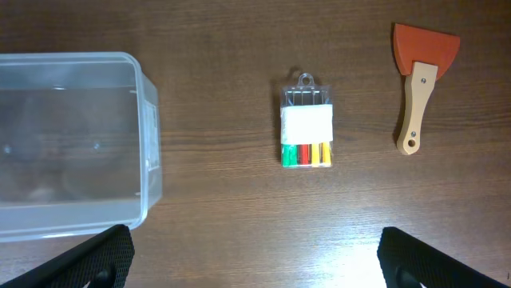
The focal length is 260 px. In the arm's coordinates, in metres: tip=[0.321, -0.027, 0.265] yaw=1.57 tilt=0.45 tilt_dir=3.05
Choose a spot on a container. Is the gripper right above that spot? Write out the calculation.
Container: at (81, 169)
Spot straight below the gripper: (245, 171)
Offset right in the image ≈ -0.232 m
Offset up in the image ≈ 0.001 m
Image right, in the arm's axes = (cos(yaw), sin(yaw)) = (cos(1.57), sin(1.57)) = (0.001, 1.000)
Image up, in the arm's axes = (-sin(yaw), cos(yaw)) = (-1.000, 0.001)
Move = offset right × image right + offset up × image up = -0.232 × (0.001, 1.000) + 0.001 × (-1.000, 0.001) = (-0.001, -0.232) m
New position = tip + move = (0.321, -0.027) + (-0.001, -0.232) = (0.320, -0.259) m
Distance to move = √((-0.001)² + (-0.232)²) = 0.232 m
Lined up (within 0.02 m)? 0.232 ≥ 0.02, so no
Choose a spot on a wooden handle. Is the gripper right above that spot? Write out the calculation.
Wooden handle: at (419, 84)
Spot straight below the gripper: (245, 171)
Offset right in the image ≈ 0.244 m
Offset up in the image ≈ 0.124 m
Image right, in the arm's axes = (cos(yaw), sin(yaw)) = (cos(1.57), sin(1.57)) = (0.001, 1.000)
Image up, in the arm's axes = (-sin(yaw), cos(yaw)) = (-1.000, 0.001)
Move = offset right × image right + offset up × image up = 0.244 × (0.001, 1.000) + 0.124 × (-1.000, 0.001) = (-0.124, 0.244) m
New position = tip + move = (0.321, -0.027) + (-0.124, 0.244) = (0.197, 0.217) m
Distance to move = √((-0.124)² + 0.244²) = 0.274 m
Lined up (within 0.02 m)? 0.274 ≥ 0.02, so no
